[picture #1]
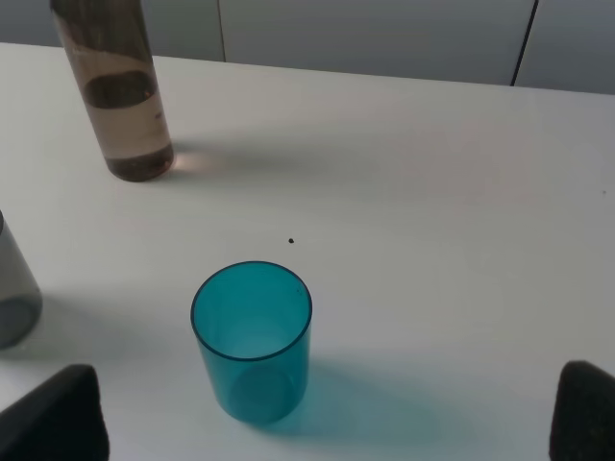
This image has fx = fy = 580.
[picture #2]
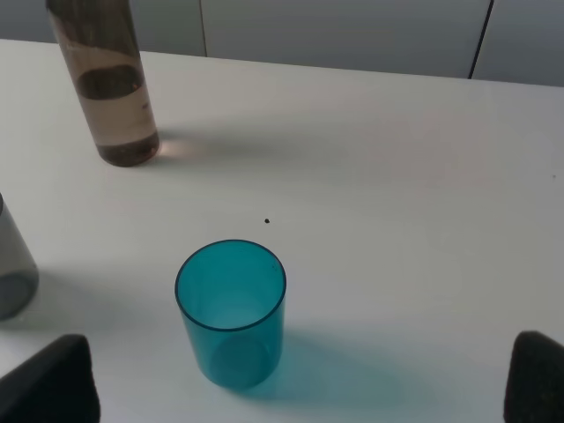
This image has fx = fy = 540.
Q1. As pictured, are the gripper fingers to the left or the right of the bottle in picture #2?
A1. right

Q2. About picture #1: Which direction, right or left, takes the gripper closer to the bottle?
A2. left

